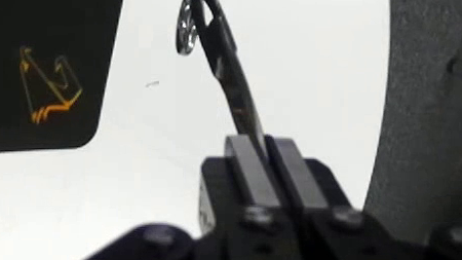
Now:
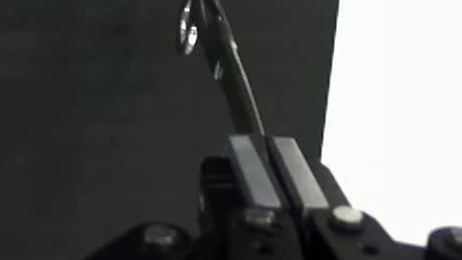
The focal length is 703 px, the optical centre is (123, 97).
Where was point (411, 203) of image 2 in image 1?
[192, 124]
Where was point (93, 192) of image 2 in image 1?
out of view
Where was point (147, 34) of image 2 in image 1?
out of view
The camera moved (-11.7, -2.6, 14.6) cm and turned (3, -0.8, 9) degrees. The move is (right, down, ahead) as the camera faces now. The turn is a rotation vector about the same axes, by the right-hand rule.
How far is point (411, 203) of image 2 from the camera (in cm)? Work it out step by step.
Same point in image 1: (192, 124)
Lens distortion: small
Without the rotation = (192, 124) rotated by (-3, 0.8, -9) degrees = (208, 149)
Parallax in x = 208 - 411 = -203 px
Pixels from centre = 208 - 123 = 85 px
Depth = (focal length * move right - pixels from centre * move ahead) / parallax = (703 * (-11.7) - 85 * 14.6) / (-203) = (-8225.1 - 1241) / (-203) = -9466.1 / (-203) = 46.6 cm
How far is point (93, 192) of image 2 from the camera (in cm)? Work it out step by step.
Same point in image 1: out of view, so can't triangulate
Depth by eye: about 31.3 cm
